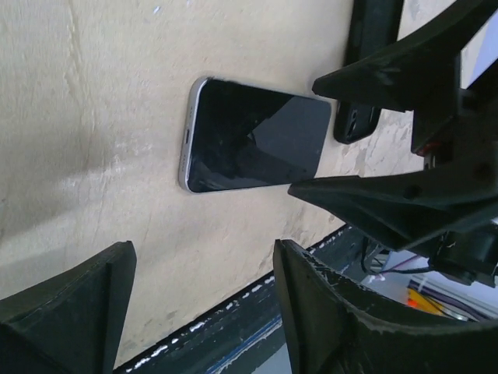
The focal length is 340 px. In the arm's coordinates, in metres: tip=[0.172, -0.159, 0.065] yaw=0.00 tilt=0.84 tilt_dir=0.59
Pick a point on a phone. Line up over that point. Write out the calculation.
Phone: at (255, 128)
Going straight down, the gripper lands at: (135, 203)
Gap right in the image ≈ 0.092 m
Gap up in the image ≈ 0.030 m
Image right, in the arm's axes = (cos(yaw), sin(yaw)) = (cos(0.00), sin(0.00)) = (1.000, 0.000)
Image up, in the arm's axes = (-sin(yaw), cos(yaw)) = (0.000, 1.000)
Move = gap right * image right + gap up * image up = 0.092 * (1.000, 0.000) + 0.030 * (0.000, 1.000) = (0.092, 0.030) m
Goal = tip + move = (0.172, -0.159) + (0.092, 0.030) = (0.264, -0.129) m
Length of the move = sqrt(0.092^2 + 0.030^2) = 0.097 m
Lined up already (within 0.02 m)? 0.097 >= 0.02, so no
